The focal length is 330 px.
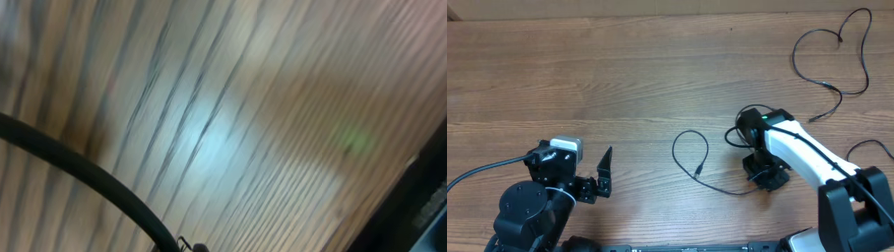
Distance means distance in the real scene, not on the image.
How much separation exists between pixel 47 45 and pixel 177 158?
64mm

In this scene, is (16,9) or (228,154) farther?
(228,154)

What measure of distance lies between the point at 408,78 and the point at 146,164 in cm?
13.7

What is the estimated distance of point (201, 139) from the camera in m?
0.14

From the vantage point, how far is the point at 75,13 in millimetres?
98

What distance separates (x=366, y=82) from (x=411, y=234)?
77mm

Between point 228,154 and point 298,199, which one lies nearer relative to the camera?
point 228,154

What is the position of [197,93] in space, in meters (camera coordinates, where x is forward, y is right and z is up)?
(0.126, -0.010, 0.013)

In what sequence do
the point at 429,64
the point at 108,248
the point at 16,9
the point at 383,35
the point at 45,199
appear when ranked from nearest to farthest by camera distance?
the point at 16,9, the point at 45,199, the point at 108,248, the point at 383,35, the point at 429,64

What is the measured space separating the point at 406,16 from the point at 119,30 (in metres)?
0.13

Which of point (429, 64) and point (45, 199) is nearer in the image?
point (45, 199)

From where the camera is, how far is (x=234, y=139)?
142 millimetres

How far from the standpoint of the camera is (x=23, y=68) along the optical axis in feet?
0.32

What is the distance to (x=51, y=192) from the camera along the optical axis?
0.377 feet

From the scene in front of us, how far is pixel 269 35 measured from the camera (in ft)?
0.43

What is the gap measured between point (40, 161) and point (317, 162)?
127 millimetres

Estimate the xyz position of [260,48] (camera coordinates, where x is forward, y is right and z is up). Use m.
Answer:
(0.131, 0.014, 0.030)

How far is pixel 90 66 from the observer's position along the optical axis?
10.6 cm

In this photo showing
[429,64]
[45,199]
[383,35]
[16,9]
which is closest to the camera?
[16,9]

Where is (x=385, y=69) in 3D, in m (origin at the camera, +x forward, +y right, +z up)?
(0.165, 0.076, 0.026)

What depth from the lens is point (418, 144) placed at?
17.9 centimetres

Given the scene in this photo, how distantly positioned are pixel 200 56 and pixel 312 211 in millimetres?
110

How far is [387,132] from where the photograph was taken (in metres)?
0.18
